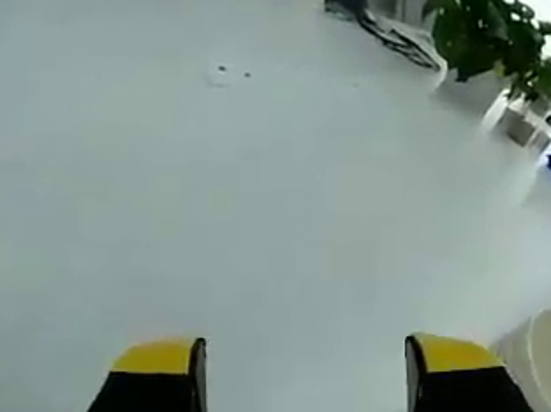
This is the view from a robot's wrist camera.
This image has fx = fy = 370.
> Of the spot at [323, 25] and the spot at [463, 53], which lies nearer to the camera?
The spot at [463, 53] is closest.
> What's the straight distance from the spot at [95, 166] over to the spot at [463, 53]? A rough figure will do.
It comes to 73 centimetres.
> which of the spot at [446, 34] and the spot at [256, 293] does the camera see from farther away
The spot at [446, 34] lies farther out.
> Determine the additional camera distance of the spot at [354, 43] over the spot at [95, 166]. A rough figure will do.
51 centimetres more distance.
> does the spot at [22, 73] sit further than 60 centimetres away from the lens
Answer yes or no.
no
> What's the length of the vector from the spot at [354, 43] to the spot at [256, 293]? A rough figure will do.
Somewhere around 72 centimetres.
> Next, the distance between the spot at [446, 34] and the spot at [323, 25]. A rough figure will do.
It's about 30 centimetres.
